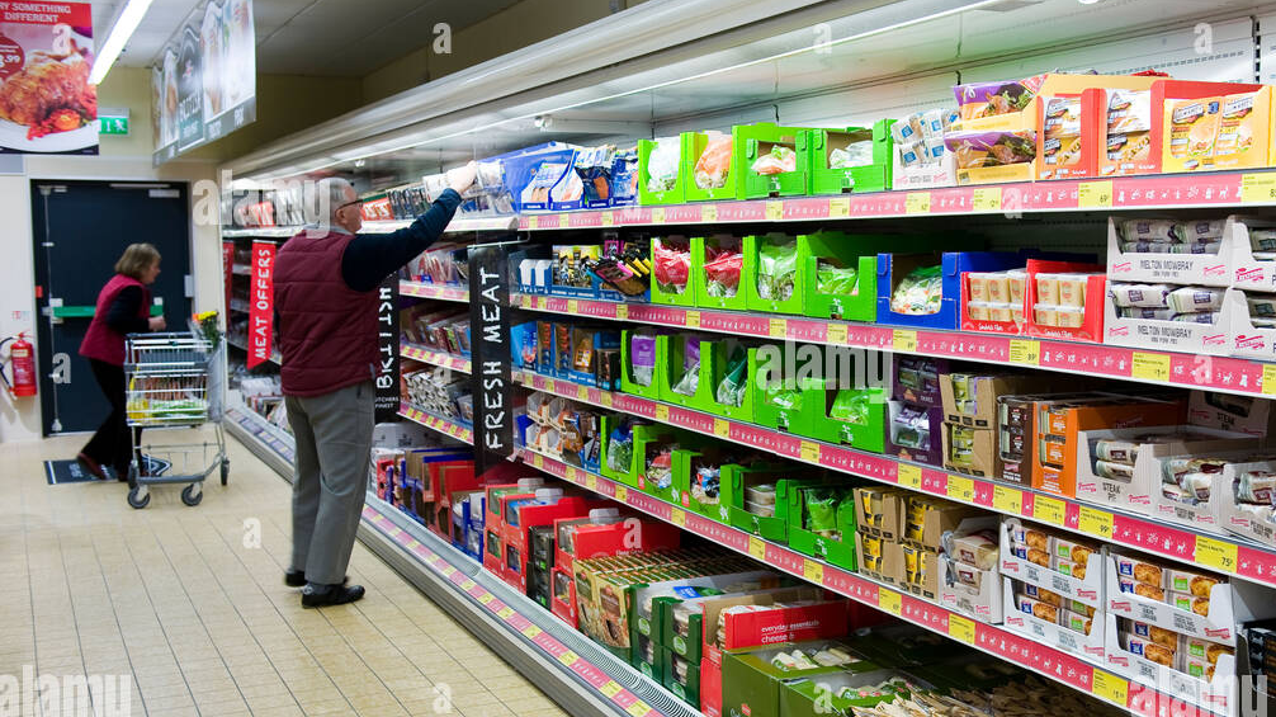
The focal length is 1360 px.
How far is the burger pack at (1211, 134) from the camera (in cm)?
251.0
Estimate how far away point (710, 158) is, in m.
4.430
